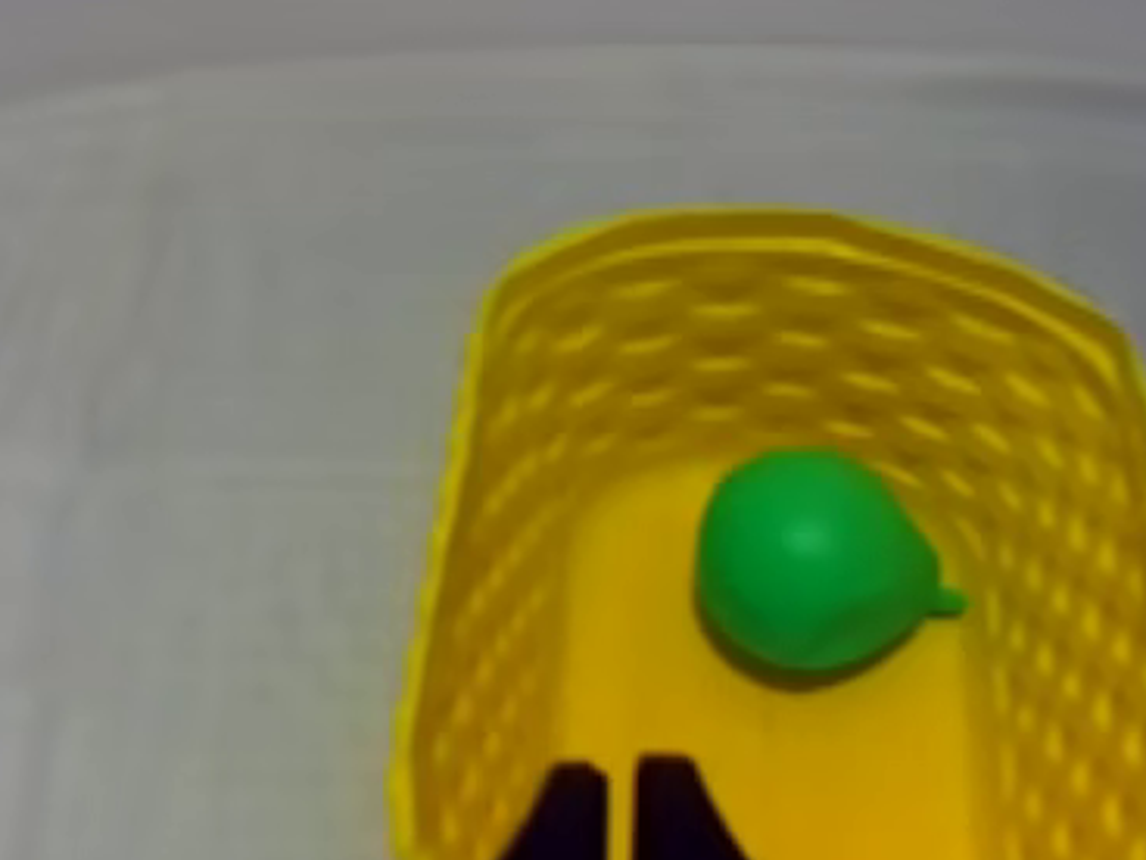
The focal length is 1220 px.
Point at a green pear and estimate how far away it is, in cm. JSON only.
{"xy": [823, 565], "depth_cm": 32.9}
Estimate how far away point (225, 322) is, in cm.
41.2
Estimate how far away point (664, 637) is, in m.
0.361
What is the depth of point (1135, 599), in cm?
29.8
